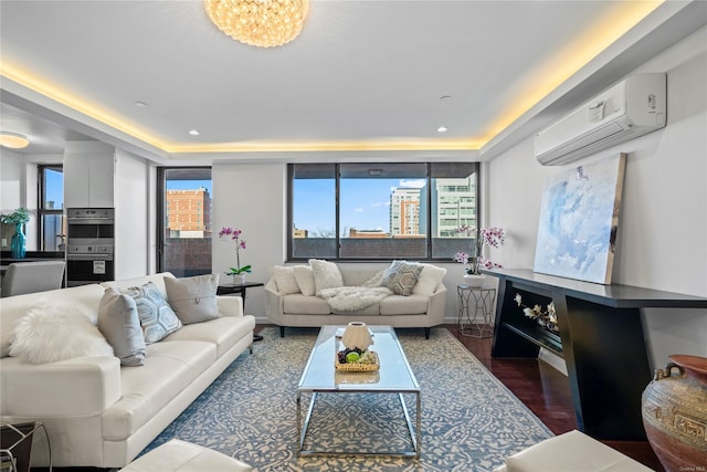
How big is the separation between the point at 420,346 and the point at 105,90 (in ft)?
13.4

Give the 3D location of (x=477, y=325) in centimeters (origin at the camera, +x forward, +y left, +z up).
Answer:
(483, -177, -127)

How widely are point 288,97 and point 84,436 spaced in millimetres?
2894

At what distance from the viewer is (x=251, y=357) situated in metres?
3.52

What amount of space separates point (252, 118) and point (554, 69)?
2973 millimetres

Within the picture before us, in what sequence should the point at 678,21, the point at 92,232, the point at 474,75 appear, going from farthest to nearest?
the point at 92,232, the point at 474,75, the point at 678,21

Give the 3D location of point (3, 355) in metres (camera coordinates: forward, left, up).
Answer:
(1.78, 1.83, -0.63)

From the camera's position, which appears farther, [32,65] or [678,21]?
[32,65]

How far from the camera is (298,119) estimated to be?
3877 millimetres

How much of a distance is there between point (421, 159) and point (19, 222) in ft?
18.1

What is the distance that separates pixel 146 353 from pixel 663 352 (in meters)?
3.31

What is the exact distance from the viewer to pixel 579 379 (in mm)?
2178

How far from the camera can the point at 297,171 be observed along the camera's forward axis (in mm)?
5492

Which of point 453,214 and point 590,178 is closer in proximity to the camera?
point 590,178

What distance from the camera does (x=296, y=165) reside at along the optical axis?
17.9 feet

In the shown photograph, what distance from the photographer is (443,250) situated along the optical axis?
5.39 metres

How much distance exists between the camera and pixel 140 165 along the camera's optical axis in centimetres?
525

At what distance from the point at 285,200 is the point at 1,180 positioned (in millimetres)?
4359

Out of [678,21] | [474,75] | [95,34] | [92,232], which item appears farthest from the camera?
[92,232]

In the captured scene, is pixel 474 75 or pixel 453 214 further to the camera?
pixel 453 214

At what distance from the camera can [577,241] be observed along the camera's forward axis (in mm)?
2723

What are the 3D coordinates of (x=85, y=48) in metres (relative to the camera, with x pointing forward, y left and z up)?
(2.44, 1.93, 1.35)

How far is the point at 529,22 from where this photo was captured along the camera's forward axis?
7.05 ft
